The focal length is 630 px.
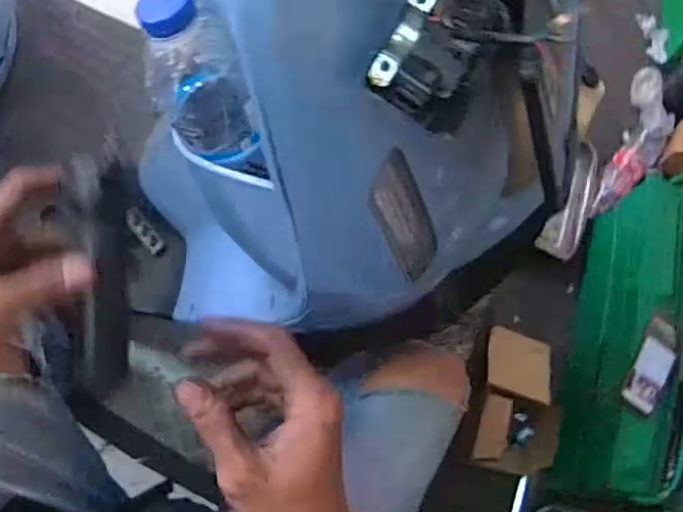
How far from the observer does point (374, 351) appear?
2.174 feet

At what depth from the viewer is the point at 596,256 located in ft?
3.85

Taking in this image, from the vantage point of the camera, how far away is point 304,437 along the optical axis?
1.127ft

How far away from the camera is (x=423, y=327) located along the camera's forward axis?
1.11 metres

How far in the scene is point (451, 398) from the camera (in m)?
0.57

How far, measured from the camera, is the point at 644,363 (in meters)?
0.99

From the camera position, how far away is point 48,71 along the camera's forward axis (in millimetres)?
768
